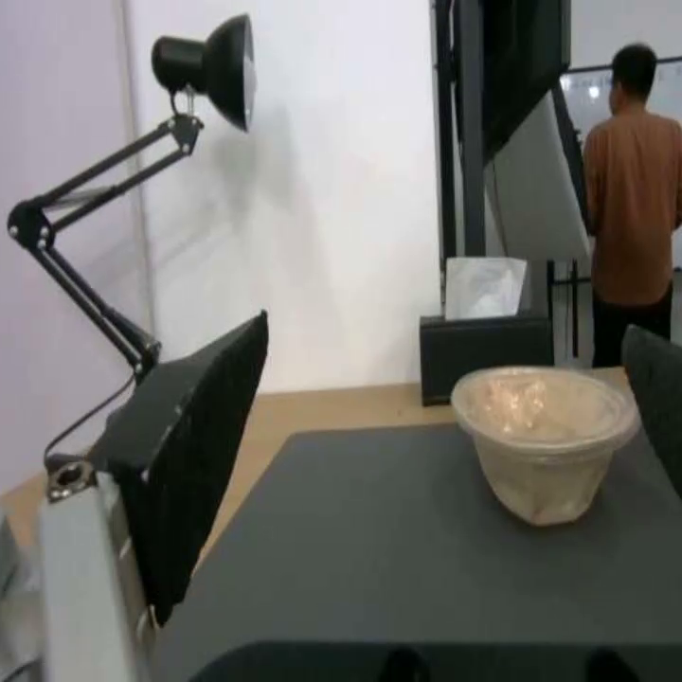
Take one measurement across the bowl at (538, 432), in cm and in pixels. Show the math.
Physical span ~ 15.6 cm
Opposite edges: (459, 382), (604, 474)
Span in the image = sqrt((604 - 459)**2 + (474 - 382)**2) = 172 px
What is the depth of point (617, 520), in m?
0.366
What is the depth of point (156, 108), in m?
0.806
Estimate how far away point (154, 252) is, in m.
0.831
